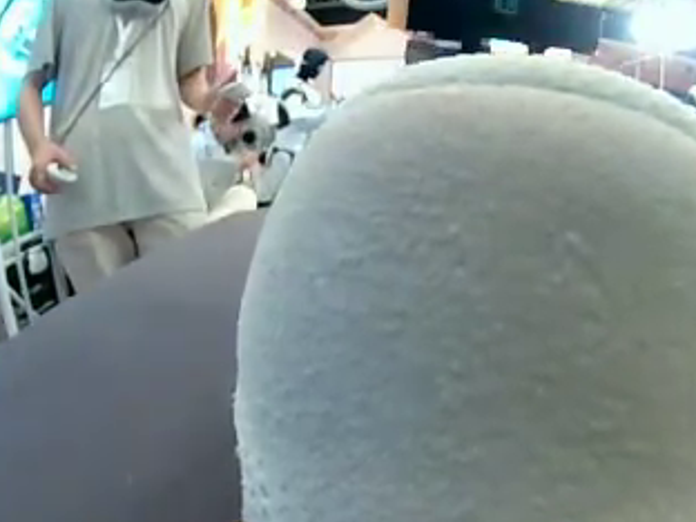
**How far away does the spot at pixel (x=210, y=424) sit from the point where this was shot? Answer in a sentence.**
From the viewpoint of this photo, the spot at pixel (x=210, y=424) is 20.6 cm away.

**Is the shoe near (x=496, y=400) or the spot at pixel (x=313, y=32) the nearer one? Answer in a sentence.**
Between the shoe near (x=496, y=400) and the spot at pixel (x=313, y=32), the one that comes first in depth is the shoe near (x=496, y=400).

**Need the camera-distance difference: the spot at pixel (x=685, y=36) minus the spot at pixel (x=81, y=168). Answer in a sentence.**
From the viewpoint, the spot at pixel (x=685, y=36) is farther than the spot at pixel (x=81, y=168) by approximately 366.1 cm.

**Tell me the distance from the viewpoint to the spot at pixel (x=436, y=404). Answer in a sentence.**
The range from the camera to the spot at pixel (x=436, y=404) is 4.4 cm.

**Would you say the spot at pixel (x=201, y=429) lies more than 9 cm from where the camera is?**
Yep.

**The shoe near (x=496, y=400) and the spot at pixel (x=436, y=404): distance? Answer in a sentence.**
The shoe near (x=496, y=400) and the spot at pixel (x=436, y=404) are 0.6 cm apart.

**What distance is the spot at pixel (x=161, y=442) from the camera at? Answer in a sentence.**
The photo places the spot at pixel (x=161, y=442) at a depth of 19.3 cm.

